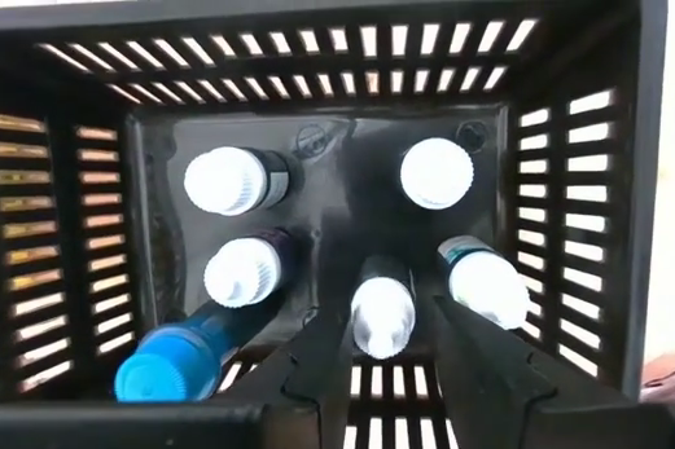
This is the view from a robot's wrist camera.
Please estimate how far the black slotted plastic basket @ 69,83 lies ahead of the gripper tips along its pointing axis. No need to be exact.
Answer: 0.04 m
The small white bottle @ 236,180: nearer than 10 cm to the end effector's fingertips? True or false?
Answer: true
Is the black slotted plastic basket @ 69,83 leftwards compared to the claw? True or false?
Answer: true
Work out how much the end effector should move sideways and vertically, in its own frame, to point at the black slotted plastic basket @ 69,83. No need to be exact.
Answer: left: 0.10 m and up: 0.06 m
